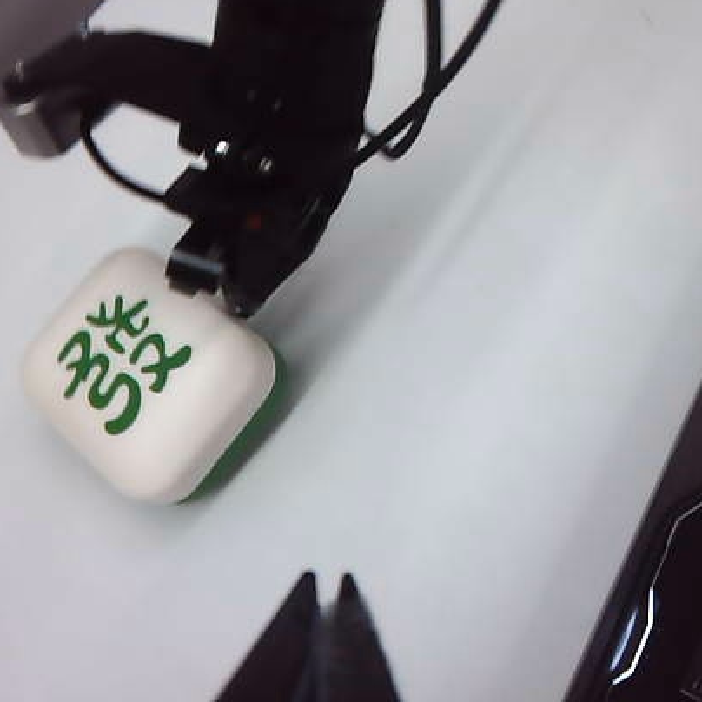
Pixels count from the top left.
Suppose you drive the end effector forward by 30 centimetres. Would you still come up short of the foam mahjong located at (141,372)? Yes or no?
No
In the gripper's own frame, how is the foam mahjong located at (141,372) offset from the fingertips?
10.4 centimetres left, 11.7 centimetres down, 21.2 centimetres forward
